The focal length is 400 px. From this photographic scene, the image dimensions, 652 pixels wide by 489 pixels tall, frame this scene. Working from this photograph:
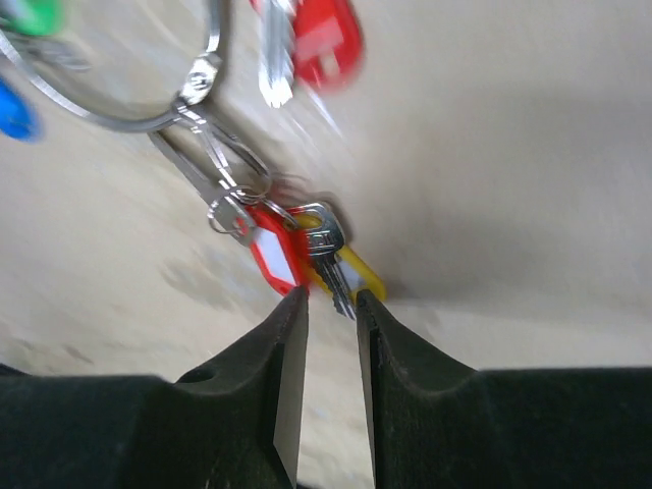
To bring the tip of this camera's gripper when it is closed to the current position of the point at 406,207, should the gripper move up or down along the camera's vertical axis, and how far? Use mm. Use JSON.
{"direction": "up", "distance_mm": 29}

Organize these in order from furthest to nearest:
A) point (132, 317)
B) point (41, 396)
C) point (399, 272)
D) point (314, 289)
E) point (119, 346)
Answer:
point (119, 346) > point (132, 317) > point (314, 289) > point (399, 272) > point (41, 396)

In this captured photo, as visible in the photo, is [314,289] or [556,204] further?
[314,289]

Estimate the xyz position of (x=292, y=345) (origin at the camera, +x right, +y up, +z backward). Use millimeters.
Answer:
(-10, -24, -101)

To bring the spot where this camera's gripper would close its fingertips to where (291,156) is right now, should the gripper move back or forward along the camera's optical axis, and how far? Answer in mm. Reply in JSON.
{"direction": "back", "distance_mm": 24}

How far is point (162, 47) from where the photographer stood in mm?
117

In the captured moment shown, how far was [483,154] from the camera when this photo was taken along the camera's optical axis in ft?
0.347

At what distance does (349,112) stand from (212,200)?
59 mm

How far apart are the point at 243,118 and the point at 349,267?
60 millimetres

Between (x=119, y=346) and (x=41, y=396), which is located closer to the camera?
(x=41, y=396)

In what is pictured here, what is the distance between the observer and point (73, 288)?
0.740 feet

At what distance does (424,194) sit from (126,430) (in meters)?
0.102

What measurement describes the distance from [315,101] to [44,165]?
13.1cm

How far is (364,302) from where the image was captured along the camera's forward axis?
0.121 metres

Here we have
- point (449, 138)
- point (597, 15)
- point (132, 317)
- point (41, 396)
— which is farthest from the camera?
point (132, 317)

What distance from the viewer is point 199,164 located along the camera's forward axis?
0.140 m

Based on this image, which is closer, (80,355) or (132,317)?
(132,317)

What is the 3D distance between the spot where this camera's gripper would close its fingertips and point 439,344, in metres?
0.048

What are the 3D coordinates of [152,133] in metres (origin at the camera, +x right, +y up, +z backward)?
(-0.063, 0.040, -0.138)

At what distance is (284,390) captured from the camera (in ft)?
0.282

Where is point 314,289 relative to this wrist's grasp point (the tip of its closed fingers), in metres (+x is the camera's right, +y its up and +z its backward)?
(-0.006, 0.000, -0.011)

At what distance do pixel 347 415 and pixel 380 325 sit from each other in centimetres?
13.0

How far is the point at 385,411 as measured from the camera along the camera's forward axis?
2.91 inches

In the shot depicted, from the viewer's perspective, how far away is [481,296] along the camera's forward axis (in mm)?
135

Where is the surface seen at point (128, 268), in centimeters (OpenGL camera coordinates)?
(-10.0, -0.9, -19.4)

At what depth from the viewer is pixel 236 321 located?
0.629 ft

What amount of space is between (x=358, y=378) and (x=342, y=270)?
0.229 feet
